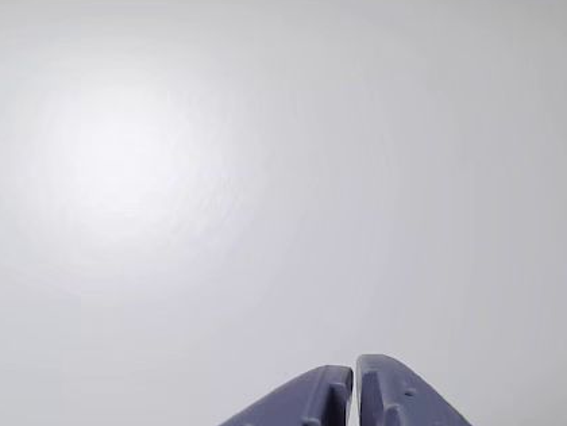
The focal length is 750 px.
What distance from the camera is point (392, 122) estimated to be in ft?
0.981

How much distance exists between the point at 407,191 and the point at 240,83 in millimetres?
81

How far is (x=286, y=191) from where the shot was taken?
11.67 inches

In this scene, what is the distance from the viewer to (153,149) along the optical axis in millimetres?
301

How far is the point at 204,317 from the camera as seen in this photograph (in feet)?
0.953

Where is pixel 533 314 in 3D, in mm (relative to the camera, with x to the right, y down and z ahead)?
(102, 41, 285)

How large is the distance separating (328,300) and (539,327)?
8.7cm

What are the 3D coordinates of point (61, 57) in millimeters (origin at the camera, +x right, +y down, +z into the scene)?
(-98, -69, 308)

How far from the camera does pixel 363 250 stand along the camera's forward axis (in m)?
0.292

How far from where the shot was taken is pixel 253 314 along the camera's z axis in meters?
0.290

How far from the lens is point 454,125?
0.977 ft

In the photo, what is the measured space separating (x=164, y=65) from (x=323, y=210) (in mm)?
91

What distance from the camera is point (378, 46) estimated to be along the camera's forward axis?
30.4 cm

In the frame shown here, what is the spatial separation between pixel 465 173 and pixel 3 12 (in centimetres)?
22.1

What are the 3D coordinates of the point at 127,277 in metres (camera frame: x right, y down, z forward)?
(-0.063, 0.026, 0.294)

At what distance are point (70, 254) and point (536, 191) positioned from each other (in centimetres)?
19.4

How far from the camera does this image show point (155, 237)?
29.6 centimetres

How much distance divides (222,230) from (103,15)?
0.365 ft
